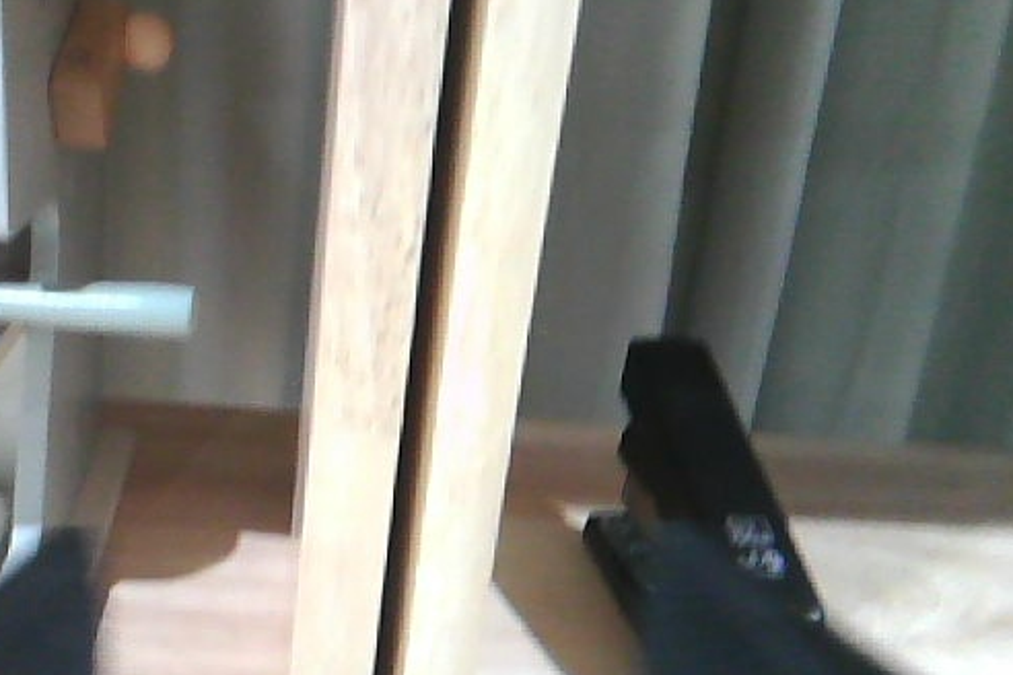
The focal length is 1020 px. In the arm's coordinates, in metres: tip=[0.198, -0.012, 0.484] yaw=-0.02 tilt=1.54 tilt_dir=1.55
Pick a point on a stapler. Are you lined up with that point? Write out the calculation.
Stapler: at (699, 478)
Where the gripper would land if lowered vertically: below the picture
Gap right in the picture ≈ 0.124 m
Gap up in the picture ≈ 0.200 m
Picture right, in the arm's axes = (cos(yaw), sin(yaw)) = (cos(-0.02), sin(-0.02)) = (1.000, -0.020)
Picture up, in the arm's axes = (-sin(yaw), cos(yaw)) = (0.020, 1.000)
Move = gap right × picture right + gap up × picture up = 0.124 × (1.000, -0.020) + 0.200 × (0.020, 1.000) = (0.128, 0.198) m
Goal = tip + move = (0.198, -0.012) + (0.128, 0.198) = (0.326, 0.186) m
Distance to move = √(0.128² + 0.198²) = 0.236 m
Lined up (within 0.02 m)? 0.236 ≥ 0.02, so no
